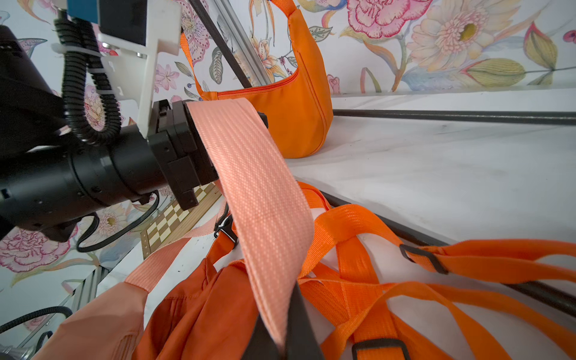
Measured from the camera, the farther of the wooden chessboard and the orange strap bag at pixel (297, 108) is the wooden chessboard.
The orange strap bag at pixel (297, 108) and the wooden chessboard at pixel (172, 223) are 14.2 inches apart.
